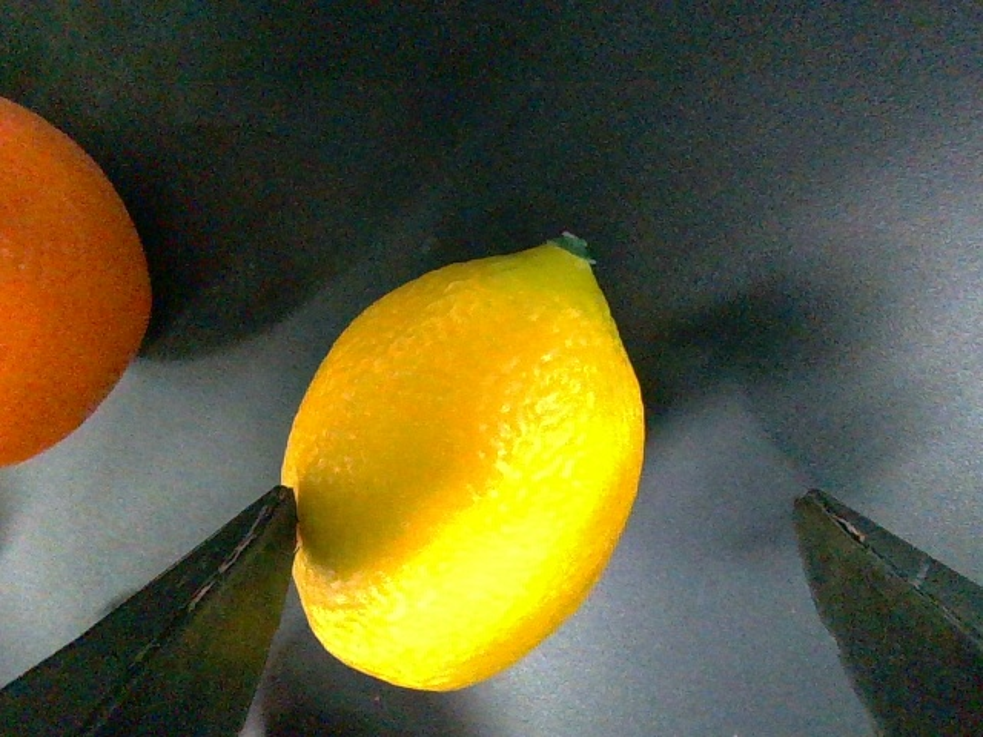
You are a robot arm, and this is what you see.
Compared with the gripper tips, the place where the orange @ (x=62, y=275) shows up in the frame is higher.
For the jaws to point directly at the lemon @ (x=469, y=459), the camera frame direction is up.
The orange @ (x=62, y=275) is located 113 mm from the end effector's fingertips.
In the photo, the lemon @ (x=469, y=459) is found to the left of the gripper.
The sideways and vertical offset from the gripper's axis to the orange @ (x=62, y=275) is 100 mm left and 23 mm up.
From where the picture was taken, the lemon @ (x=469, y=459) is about 87 mm away.
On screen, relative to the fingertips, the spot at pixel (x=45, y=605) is lower.
